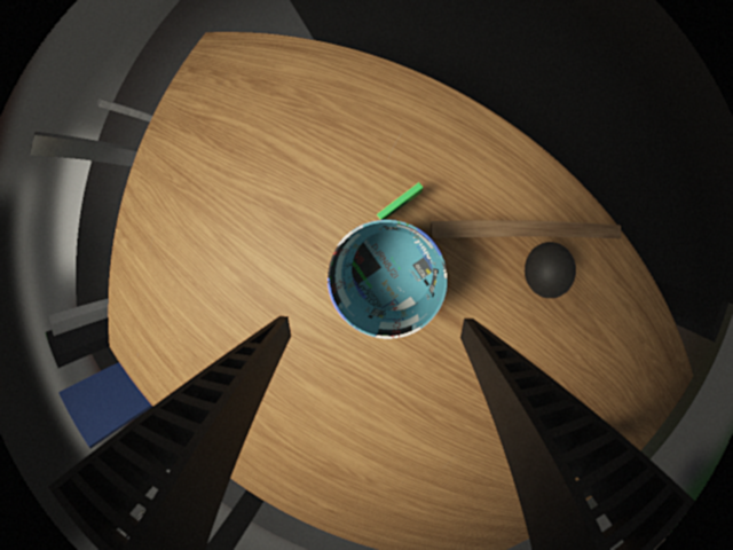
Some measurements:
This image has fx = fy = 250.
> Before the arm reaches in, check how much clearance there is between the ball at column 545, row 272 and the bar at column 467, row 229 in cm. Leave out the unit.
0.9
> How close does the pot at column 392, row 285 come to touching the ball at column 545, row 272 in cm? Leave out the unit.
10.5
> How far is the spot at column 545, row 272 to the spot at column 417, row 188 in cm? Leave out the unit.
16.6
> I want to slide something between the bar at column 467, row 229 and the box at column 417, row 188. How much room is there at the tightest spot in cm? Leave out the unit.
3.5
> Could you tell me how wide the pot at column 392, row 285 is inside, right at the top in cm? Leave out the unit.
10.9
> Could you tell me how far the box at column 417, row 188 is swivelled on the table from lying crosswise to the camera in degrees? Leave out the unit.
38
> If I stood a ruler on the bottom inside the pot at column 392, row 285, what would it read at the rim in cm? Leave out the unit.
7.1
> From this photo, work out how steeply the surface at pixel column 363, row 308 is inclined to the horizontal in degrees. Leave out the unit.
84
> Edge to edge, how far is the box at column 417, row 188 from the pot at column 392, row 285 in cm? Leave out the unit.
0.7
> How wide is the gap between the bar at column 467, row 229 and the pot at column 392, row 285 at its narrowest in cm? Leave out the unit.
0.9
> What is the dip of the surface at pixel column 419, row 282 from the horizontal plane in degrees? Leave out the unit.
0
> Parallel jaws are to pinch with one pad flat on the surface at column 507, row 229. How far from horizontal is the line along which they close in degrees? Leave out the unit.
90
